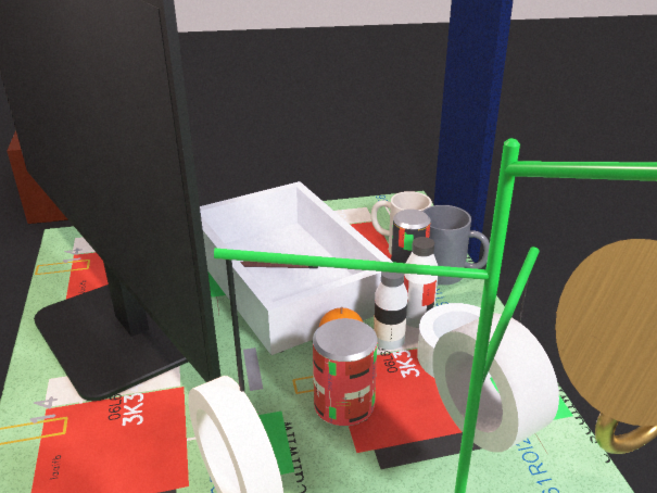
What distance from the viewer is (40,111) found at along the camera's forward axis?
0.88 metres

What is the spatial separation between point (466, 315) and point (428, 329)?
68 mm

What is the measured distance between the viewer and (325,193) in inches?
117.38

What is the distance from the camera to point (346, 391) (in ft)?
2.52

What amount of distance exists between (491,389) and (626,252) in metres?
0.35

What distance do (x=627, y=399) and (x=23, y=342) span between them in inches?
32.99

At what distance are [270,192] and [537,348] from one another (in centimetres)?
66.3

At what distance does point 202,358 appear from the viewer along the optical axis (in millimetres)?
674

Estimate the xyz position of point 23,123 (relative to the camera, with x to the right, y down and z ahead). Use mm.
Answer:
(-427, -173, 993)

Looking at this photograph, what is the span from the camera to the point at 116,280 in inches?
35.28

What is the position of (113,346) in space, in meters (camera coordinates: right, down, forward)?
(-0.281, 0.132, 0.917)

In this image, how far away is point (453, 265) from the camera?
1.02 m

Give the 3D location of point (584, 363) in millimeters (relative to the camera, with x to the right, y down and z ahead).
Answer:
(129, 59, 332)

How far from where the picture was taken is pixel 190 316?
0.66m

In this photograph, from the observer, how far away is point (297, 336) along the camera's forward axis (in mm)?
920

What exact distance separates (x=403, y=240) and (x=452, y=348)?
363 millimetres

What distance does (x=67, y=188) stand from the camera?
0.90 m

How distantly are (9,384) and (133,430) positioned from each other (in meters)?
0.19
